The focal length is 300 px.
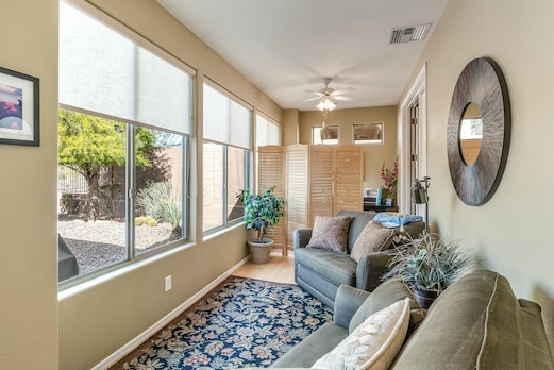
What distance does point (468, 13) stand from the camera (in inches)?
77.9

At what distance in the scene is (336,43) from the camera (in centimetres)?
311

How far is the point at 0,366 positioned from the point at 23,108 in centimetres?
106

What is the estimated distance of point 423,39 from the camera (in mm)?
3089

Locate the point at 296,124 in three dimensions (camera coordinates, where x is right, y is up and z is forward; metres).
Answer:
(0.39, 1.28, 6.30)

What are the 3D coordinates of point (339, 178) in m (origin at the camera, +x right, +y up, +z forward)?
(1.02, 0.12, 4.96)

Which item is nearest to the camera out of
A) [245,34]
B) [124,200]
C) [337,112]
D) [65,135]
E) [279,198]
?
[65,135]

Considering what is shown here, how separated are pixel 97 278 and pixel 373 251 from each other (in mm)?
2297

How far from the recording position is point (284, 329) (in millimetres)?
2555

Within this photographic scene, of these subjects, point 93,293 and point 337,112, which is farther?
point 337,112

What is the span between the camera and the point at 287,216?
4.97 metres

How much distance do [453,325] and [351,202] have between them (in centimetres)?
423

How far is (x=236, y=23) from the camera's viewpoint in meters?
2.71

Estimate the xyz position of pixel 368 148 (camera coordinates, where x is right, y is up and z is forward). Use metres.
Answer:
(1.85, 0.76, 6.17)

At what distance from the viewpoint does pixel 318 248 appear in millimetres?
3455

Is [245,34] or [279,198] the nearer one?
[245,34]

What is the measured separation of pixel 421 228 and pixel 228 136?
8.19ft

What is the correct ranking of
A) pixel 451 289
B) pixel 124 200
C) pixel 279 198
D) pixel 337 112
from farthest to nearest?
pixel 337 112 → pixel 279 198 → pixel 124 200 → pixel 451 289

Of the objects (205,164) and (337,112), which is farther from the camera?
(337,112)

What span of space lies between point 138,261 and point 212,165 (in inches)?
62.6

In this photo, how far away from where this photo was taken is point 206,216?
350 cm

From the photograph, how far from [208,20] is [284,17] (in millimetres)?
694

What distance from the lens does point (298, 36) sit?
2959 millimetres
